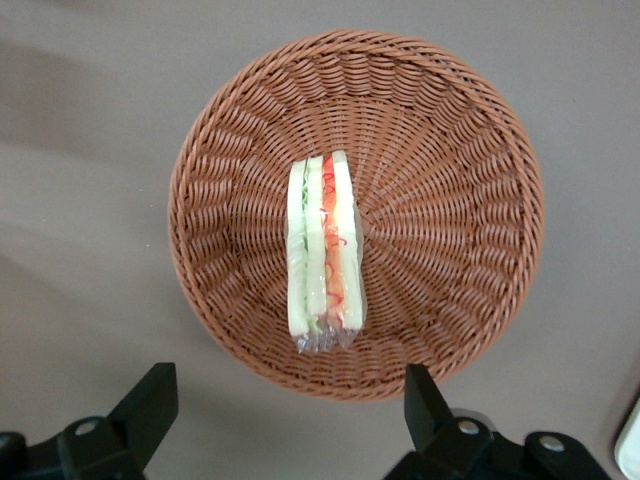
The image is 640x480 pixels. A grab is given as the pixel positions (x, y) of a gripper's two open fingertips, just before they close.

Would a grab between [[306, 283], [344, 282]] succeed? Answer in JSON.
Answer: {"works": false, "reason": "too_narrow"}

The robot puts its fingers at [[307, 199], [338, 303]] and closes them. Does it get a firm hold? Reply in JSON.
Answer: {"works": false, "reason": "finger_hits_object"}

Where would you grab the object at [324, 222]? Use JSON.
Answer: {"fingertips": [[264, 261], [380, 248]]}

